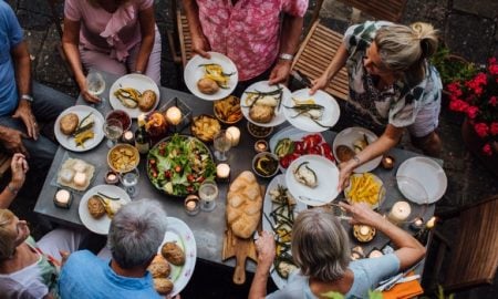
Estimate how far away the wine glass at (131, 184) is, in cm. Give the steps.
Endpoints: (133, 169), (133, 198)
Actual size ~ 18.7 cm
Apparent size = 198 - 169 = 29 px
Focal length ~ 560 px
Distance from the camera = focal length * actual size / apparent size = 560 * 18.7 / 29 = 361.1 cm
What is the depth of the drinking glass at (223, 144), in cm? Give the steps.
Endpoints: (220, 131), (224, 161)
Actual size ~ 20.6 cm
Apparent size = sqrt((224 - 220)**2 + (161 - 131)**2) = 30 px
Distance from the camera = focal length * actual size / apparent size = 560 * 20.6 / 30 = 384.5 cm
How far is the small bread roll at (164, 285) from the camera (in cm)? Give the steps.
Endpoints: (154, 285), (173, 285)
Actual size ~ 11.6 cm
Apparent size = 173 - 154 = 19 px
Distance from the camera = focal length * actual size / apparent size = 560 * 11.6 / 19 = 341.9 cm
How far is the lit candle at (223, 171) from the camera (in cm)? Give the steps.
Endpoints: (223, 162), (223, 179)
Actual size ~ 10.9 cm
Apparent size = 179 - 162 = 17 px
Distance from the camera = focal length * actual size / apparent size = 560 * 10.9 / 17 = 359.1 cm
